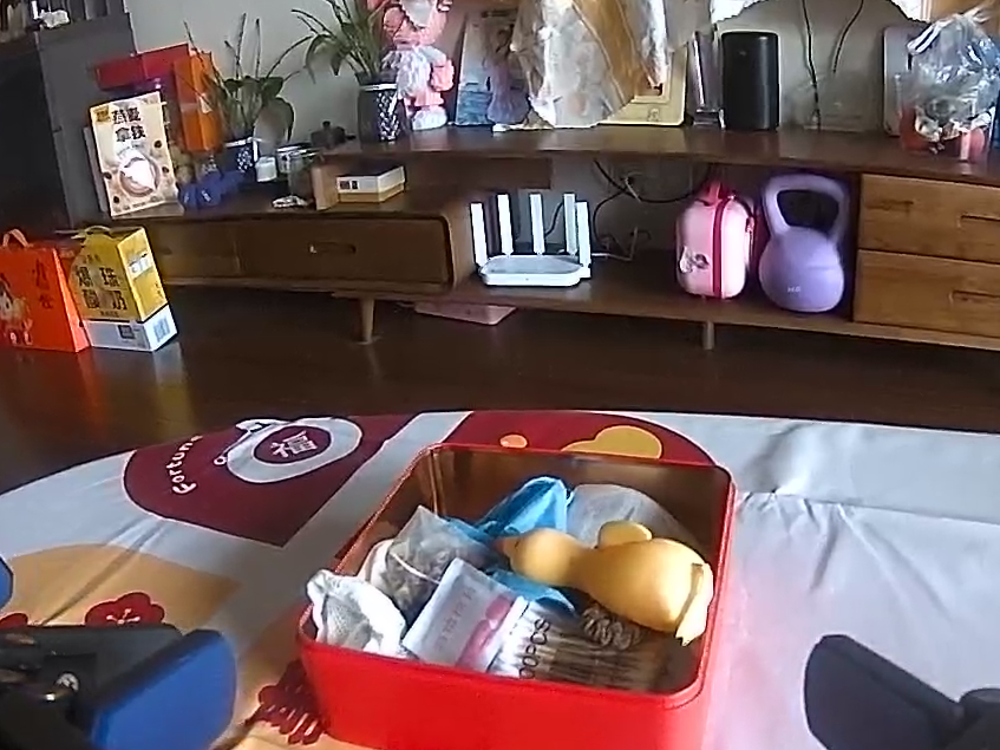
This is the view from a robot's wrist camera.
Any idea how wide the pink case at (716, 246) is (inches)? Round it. around 6 in
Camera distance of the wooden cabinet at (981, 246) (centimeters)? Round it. around 144 cm
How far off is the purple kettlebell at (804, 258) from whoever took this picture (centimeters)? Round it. around 161 cm
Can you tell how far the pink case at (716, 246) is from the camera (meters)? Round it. around 1.68 m
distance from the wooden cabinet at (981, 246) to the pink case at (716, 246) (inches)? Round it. around 21 in
